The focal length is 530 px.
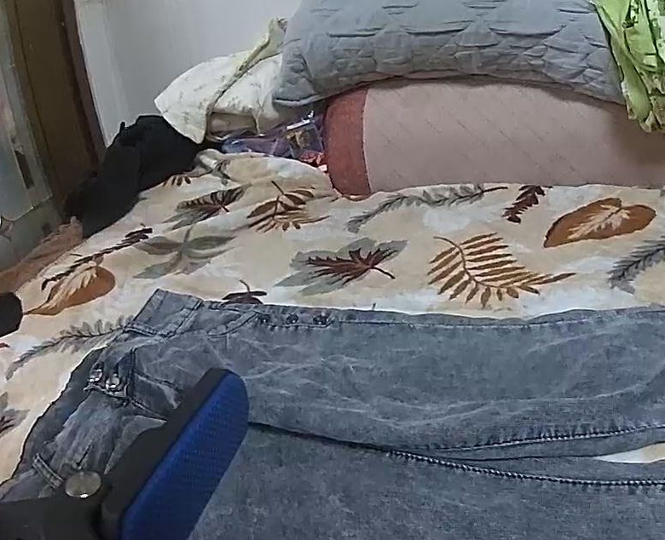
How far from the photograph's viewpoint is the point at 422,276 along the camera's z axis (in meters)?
0.607

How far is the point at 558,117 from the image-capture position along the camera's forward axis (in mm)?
708

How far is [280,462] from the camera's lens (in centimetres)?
39.1

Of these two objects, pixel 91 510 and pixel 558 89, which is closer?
pixel 91 510

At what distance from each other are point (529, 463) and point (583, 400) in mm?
72

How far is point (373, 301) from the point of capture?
58.2 centimetres

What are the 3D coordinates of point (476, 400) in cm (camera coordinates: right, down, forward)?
(11.5, 11.0, 41.4)

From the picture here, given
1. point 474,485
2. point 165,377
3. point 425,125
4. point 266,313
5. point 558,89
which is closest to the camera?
point 474,485

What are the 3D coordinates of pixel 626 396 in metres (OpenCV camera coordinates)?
(0.226, 0.107, 0.359)

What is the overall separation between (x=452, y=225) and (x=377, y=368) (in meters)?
0.294

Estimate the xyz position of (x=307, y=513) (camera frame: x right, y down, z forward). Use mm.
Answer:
(-25, 171, 343)

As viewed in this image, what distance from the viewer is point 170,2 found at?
4.044ft

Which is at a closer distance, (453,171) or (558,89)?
(558,89)

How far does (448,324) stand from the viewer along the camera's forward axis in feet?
1.686

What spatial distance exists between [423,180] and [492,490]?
59.9 centimetres

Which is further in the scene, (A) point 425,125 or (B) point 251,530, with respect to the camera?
(A) point 425,125

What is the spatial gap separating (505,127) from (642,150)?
216 mm

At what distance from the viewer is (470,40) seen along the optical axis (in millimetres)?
711

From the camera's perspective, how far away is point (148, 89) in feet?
4.605

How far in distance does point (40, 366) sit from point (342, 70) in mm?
649

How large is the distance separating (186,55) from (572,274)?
1.161 meters

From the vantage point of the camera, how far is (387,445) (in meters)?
0.382

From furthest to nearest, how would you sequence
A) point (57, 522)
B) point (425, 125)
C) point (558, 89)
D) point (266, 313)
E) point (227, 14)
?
point (227, 14) > point (425, 125) > point (558, 89) > point (266, 313) > point (57, 522)
